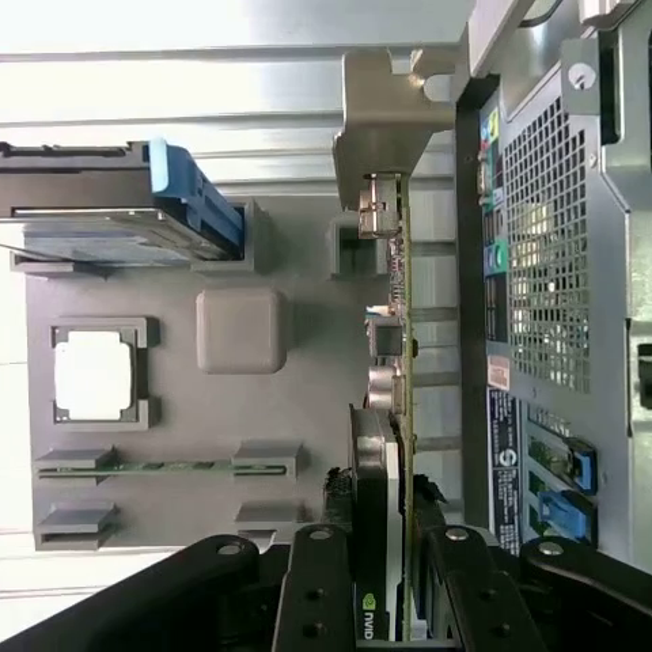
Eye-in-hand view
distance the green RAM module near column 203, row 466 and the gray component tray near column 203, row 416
about 3.0 centimeters
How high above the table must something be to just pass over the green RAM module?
about 3.5 centimeters
